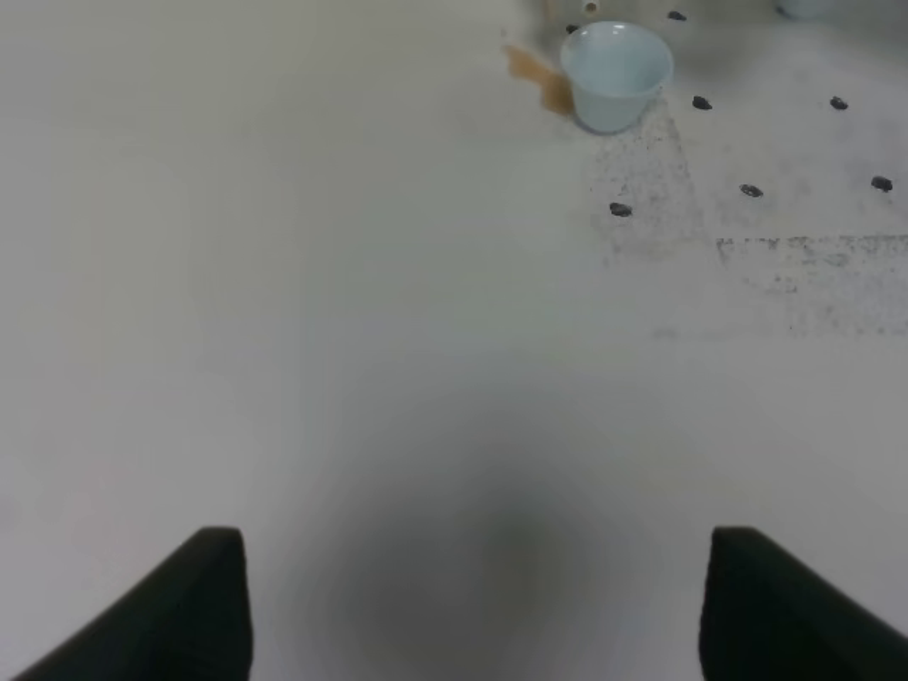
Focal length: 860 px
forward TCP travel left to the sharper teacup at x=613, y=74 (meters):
0.392
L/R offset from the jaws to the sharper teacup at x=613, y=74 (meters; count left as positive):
-0.082
